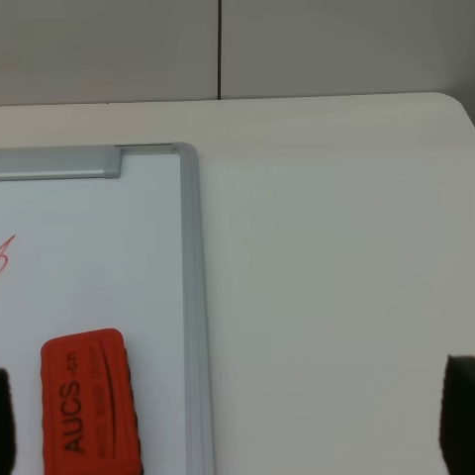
What's the approach-axis offset to the eraser at pixel 87,397 from the fingertips?
Close to 0.209 meters.
As the gripper's camera sees it, which way, up or down, to aim at the eraser at pixel 87,397?
Shift down.
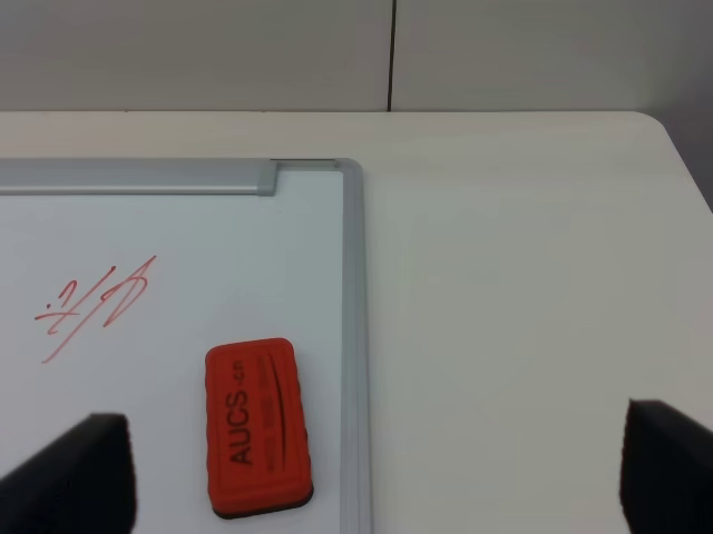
What's the approach-axis offset to the eraser at pixel 257,428 from the fingertips?
Close to 0.217 meters.
